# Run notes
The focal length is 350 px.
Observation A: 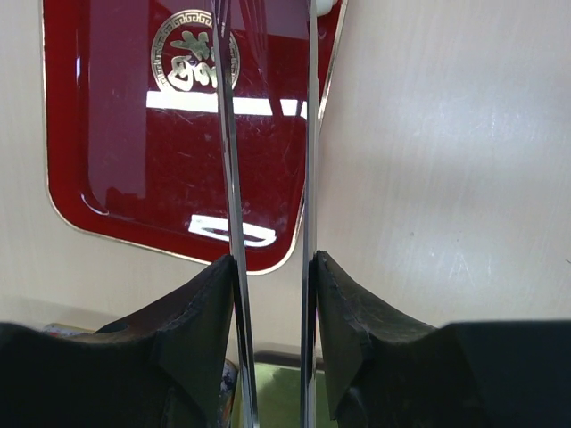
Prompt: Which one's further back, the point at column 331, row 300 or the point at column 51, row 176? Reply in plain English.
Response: The point at column 51, row 176, I'd say.

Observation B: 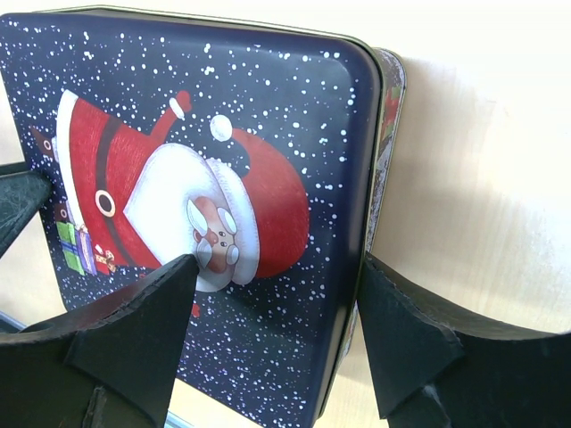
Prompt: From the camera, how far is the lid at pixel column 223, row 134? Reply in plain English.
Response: I'd estimate 120 mm.

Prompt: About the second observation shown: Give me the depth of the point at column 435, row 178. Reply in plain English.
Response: Looks like 152 mm.

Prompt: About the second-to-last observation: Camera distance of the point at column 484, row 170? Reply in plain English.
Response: About 204 mm from the camera.

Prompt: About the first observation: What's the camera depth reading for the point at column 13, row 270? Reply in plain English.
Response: Somewhere near 274 mm.

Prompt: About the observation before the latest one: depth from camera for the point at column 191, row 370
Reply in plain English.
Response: The camera is 78 mm from the point at column 191, row 370.

